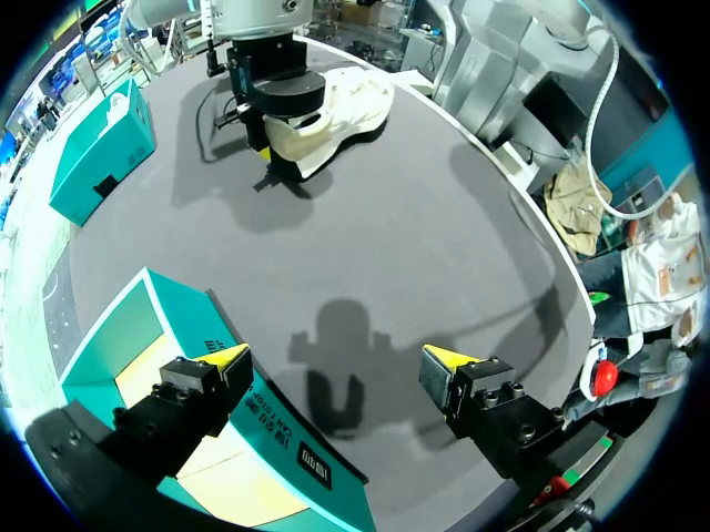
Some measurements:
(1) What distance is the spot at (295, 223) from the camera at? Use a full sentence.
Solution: The estimated depth of the spot at (295, 223) from the camera is 33.9cm.
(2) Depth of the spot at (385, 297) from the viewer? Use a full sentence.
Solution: The picture puts the spot at (385, 297) at a depth of 32.0cm.
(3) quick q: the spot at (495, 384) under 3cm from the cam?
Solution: No.
